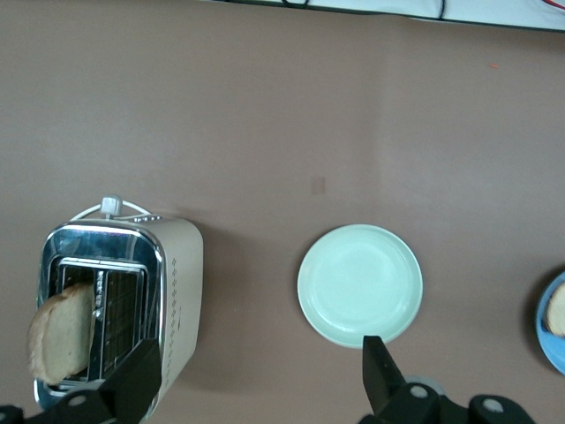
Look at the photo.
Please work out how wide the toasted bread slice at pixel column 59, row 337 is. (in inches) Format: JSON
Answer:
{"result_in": 2.9}
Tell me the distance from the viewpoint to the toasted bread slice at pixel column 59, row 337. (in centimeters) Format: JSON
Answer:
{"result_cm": 37.8}
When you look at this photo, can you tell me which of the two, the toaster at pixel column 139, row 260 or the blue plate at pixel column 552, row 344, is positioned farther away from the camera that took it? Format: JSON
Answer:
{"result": "blue plate"}
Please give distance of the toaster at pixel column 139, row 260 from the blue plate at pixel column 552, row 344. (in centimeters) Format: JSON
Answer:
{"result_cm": 64.0}
